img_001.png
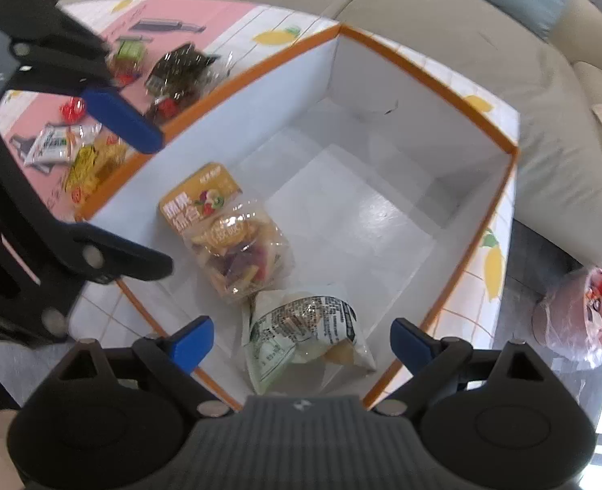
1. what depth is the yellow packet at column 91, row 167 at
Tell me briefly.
Depth: 24.5 cm.
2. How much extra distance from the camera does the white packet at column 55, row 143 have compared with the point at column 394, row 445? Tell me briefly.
24.9 cm farther.
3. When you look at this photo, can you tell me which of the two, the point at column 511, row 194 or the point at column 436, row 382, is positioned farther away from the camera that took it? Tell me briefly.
That's the point at column 511, row 194.
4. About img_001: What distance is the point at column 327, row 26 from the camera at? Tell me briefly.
41.1 cm from the camera.
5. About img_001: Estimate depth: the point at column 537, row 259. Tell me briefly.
It's 72.1 cm away.
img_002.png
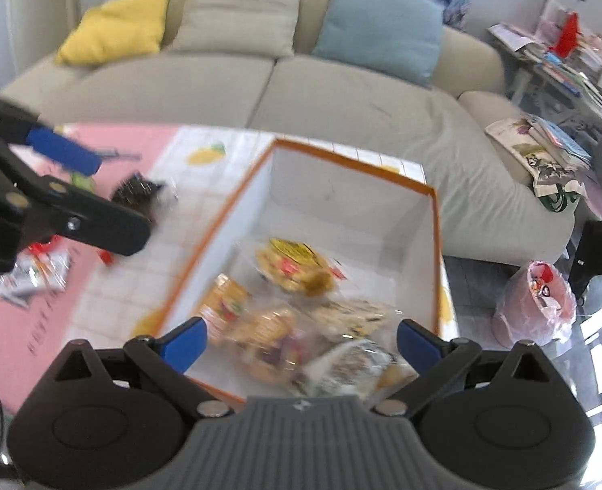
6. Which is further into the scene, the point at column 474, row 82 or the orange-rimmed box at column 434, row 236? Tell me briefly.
The point at column 474, row 82 is further away.
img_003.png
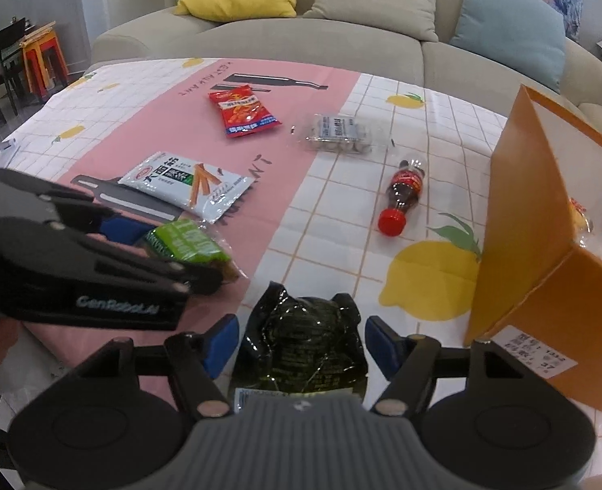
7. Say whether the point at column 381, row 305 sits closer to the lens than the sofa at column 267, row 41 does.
Yes.
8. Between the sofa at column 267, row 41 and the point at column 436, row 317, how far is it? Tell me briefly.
approx 70.4 cm
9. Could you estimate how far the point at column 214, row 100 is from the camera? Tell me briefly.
I'd estimate 37.1 cm.
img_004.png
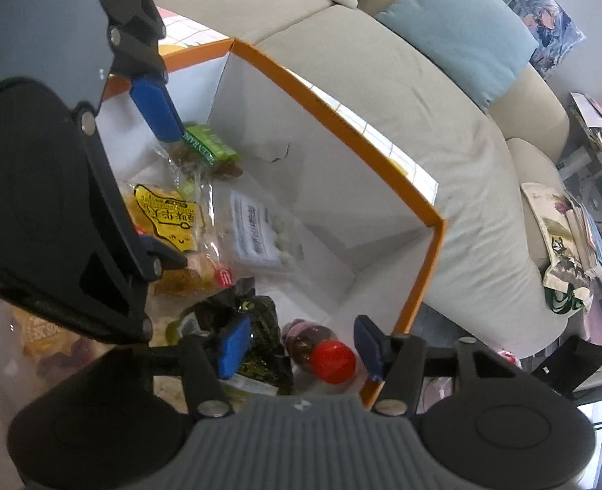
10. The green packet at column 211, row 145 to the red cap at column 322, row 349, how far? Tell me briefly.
17.4 cm
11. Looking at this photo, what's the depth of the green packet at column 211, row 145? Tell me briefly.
About 22.5 cm.
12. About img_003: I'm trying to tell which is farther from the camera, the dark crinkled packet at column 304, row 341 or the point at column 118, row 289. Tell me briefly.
The farther one is the dark crinkled packet at column 304, row 341.
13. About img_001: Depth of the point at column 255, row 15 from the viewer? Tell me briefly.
About 41.3 cm from the camera.
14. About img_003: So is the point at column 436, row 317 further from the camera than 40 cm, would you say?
No.
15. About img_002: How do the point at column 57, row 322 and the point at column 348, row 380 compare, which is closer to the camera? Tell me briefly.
The point at column 348, row 380, by the look of it.
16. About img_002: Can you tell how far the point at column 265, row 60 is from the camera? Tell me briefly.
Looks like 85.8 cm.
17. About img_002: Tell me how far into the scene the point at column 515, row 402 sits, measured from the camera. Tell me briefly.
Close to 4.8 cm.
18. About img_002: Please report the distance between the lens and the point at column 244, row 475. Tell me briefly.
It's about 3.7 cm away.
